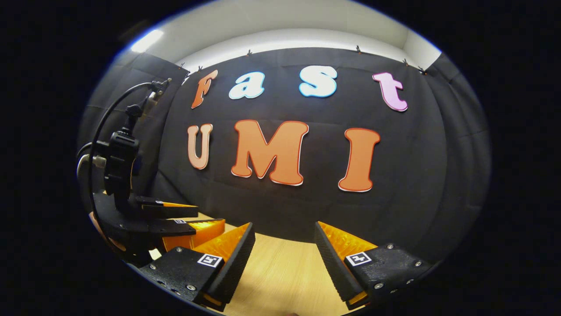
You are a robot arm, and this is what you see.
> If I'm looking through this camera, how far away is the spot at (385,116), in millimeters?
The camera is 463 mm from the spot at (385,116).
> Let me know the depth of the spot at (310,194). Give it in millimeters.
The camera is 581 mm from the spot at (310,194).
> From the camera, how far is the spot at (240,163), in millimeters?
It's 660 mm away.
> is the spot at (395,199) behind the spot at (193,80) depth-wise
no
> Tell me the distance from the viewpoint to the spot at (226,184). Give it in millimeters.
About 699 mm.
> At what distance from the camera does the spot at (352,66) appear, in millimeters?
Close to 482 mm.
